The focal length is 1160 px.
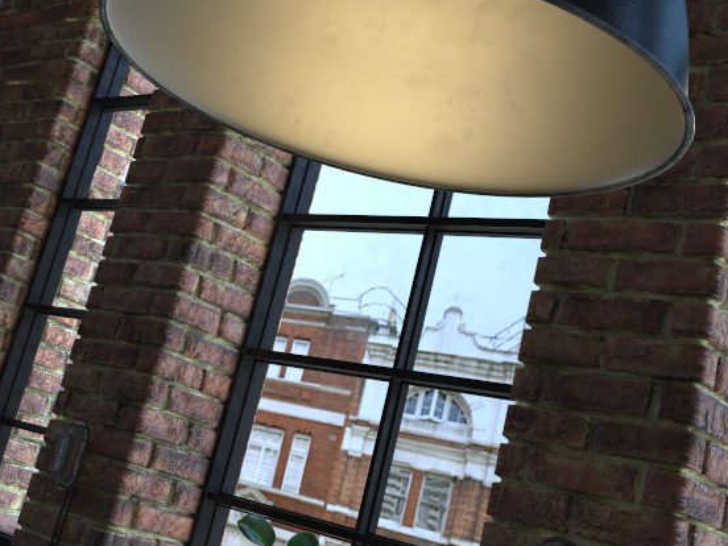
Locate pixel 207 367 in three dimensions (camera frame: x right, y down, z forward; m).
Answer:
(-0.37, 0.22, 2.73)

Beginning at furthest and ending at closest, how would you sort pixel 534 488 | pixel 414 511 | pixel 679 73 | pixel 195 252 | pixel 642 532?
pixel 195 252
pixel 414 511
pixel 534 488
pixel 642 532
pixel 679 73

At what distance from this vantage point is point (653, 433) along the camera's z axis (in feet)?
6.10

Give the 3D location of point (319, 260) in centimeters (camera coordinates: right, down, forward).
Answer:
(-11, -3, 279)

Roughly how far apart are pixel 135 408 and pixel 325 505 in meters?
0.46

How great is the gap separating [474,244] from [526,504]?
2.40ft

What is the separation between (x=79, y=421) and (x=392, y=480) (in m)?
0.75

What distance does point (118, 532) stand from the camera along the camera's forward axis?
254 cm

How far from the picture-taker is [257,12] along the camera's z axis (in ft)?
4.06

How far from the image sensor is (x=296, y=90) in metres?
1.28

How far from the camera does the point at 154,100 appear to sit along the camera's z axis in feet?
9.56

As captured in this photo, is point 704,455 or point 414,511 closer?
point 704,455

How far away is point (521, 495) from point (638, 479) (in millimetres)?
194

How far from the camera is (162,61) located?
1.16 meters

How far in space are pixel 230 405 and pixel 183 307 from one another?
0.27 m

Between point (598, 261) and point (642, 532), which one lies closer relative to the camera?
point (642, 532)

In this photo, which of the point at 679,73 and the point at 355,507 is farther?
the point at 355,507

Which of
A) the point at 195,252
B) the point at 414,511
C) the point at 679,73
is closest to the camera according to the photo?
the point at 679,73

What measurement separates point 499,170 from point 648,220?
80 centimetres

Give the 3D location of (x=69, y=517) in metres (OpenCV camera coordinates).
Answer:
(-0.65, 0.54, 2.59)

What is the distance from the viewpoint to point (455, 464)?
239cm

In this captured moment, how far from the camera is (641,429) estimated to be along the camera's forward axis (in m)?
1.87

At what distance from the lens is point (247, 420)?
2.77 meters
